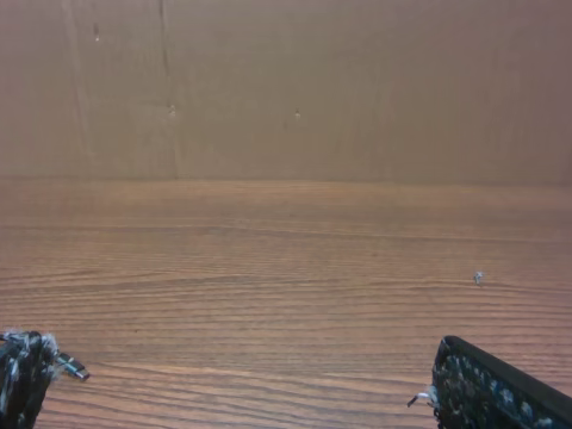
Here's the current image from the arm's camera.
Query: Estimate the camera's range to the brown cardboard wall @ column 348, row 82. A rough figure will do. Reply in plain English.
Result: In this image, the depth of the brown cardboard wall @ column 348, row 82 is roughly 559 mm.
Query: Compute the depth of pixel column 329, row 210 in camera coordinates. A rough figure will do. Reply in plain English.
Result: The image puts pixel column 329, row 210 at a depth of 542 mm.
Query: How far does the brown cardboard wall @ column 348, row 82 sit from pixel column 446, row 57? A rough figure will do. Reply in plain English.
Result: The Euclidean distance from pixel column 446, row 57 to the brown cardboard wall @ column 348, row 82 measures 133 mm.
